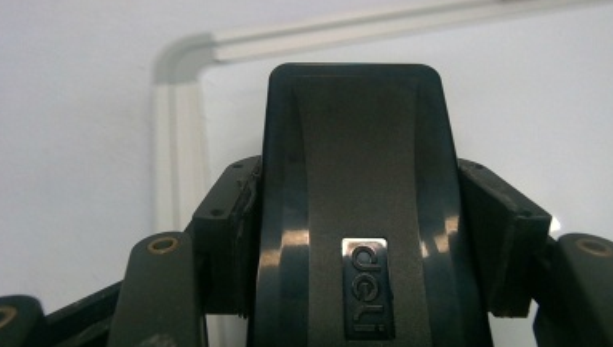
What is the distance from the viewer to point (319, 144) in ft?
0.297

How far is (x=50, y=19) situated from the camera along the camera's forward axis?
0.174 meters

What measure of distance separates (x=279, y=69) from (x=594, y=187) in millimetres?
116

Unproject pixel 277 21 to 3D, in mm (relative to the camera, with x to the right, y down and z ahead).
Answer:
(-14, -74, 169)

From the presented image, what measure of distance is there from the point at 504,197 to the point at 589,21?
14.2cm

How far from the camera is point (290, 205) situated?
0.272ft

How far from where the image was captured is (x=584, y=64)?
0.472 feet

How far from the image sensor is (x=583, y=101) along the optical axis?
13.6 cm

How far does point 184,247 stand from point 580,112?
0.152 metres

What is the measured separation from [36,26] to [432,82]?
188mm

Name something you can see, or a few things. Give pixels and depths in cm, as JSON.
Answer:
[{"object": "black whiteboard eraser", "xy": [354, 218], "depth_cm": 8.0}]

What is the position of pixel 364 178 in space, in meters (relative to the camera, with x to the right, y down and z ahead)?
(0.014, 0.001, 0.085)

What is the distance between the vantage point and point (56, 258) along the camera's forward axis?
0.380 feet

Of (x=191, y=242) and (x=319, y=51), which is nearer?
(x=191, y=242)

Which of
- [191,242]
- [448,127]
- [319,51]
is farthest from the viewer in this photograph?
[319,51]

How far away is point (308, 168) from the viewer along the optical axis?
87mm

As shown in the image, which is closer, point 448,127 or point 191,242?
point 191,242

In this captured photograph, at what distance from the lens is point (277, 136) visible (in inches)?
3.66
